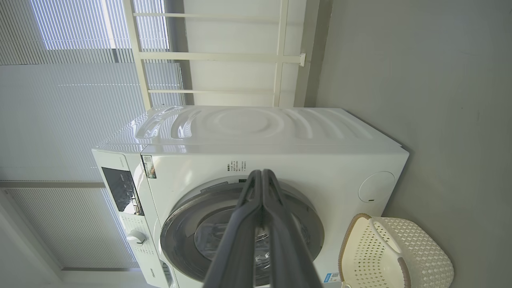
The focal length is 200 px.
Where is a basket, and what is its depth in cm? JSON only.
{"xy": [419, 247], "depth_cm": 39.0}
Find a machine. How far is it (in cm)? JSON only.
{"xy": [279, 132], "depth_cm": 53.0}
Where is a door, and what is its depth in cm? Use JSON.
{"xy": [188, 224], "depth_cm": 50.4}
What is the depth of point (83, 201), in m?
1.619
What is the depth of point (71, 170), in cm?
148.5
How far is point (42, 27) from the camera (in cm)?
107.0
